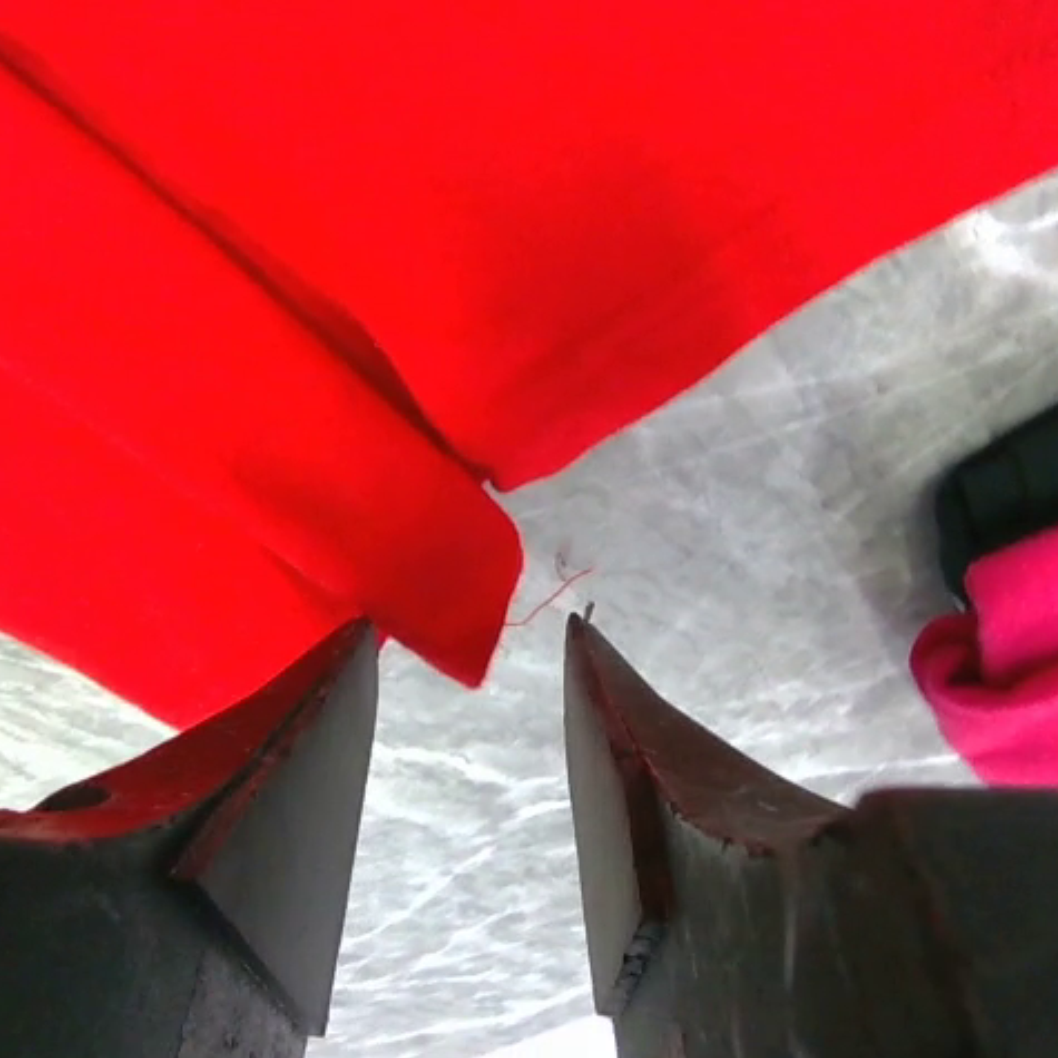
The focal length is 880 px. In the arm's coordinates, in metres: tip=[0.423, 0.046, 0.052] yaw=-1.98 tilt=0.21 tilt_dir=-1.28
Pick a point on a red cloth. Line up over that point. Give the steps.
Red cloth: pixel (96, 246)
Going straight down, the gripper lands at: (461, 603)
Error right in the image: about -0.047 m
Error up in the image: about 0.061 m
Image right, in the arm's axes = (cos(yaw), sin(yaw)) = (cos(-1.98), sin(-1.98)) = (-0.398, -0.917)
Image up, in the arm's axes = (-sin(yaw), cos(yaw)) = (0.917, -0.398)
Move = error right * image right + error up * image up = -0.047 * (-0.398, -0.917) + 0.061 * (0.917, -0.398) = (0.075, 0.019) m
New position = tip + move = (0.423, 0.046) + (0.075, 0.019) = (0.498, 0.065) m
Length of the move = sqrt(0.075^2 + 0.019^2) = 0.077 m
Lined up before the move (within 0.02 m)? 0.077 >= 0.02, so no
